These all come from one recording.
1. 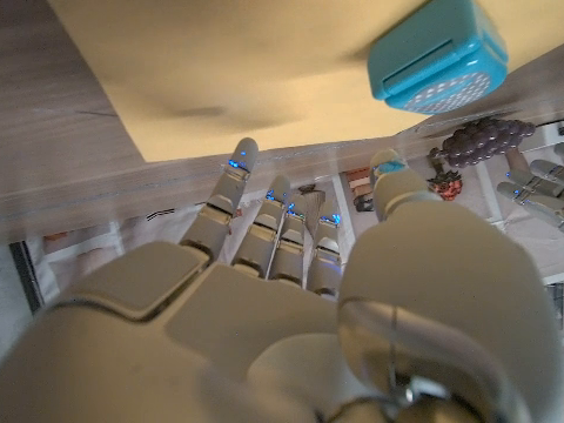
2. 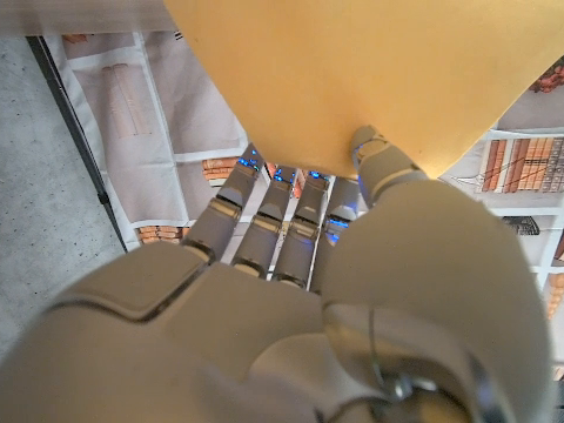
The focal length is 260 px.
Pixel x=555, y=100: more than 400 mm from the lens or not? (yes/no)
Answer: yes
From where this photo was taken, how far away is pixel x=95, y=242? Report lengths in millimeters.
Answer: about 746 mm
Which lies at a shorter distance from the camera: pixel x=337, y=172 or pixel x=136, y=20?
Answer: pixel x=337, y=172
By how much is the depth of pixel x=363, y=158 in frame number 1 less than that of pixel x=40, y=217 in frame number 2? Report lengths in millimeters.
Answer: 177 mm
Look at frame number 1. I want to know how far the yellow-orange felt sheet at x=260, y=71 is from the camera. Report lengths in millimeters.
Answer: about 134 mm
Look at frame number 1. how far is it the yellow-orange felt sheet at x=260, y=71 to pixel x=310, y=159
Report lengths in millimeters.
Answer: about 234 mm
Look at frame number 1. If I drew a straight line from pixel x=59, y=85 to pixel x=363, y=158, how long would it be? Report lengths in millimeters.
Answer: about 405 mm
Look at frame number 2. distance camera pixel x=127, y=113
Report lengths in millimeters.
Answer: about 569 mm
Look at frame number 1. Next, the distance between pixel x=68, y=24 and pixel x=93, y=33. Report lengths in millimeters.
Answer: about 7 mm
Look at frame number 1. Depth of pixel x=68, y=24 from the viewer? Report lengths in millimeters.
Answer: about 88 mm
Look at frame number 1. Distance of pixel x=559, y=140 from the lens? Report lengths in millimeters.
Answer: about 589 mm
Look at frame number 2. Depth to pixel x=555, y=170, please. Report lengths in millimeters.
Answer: about 508 mm
